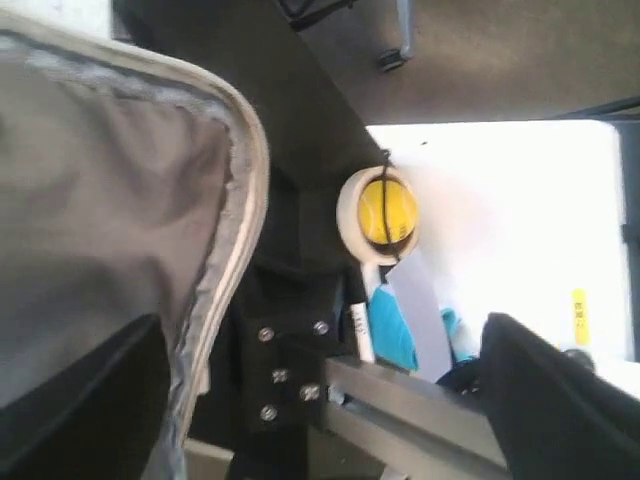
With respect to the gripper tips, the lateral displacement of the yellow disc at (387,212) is 6.3 cm right.
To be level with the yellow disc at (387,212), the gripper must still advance 33.1 cm.
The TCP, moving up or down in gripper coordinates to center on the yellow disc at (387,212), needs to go 8.5 cm down.
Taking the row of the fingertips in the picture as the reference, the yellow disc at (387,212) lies above it.
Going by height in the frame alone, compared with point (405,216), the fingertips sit lower.
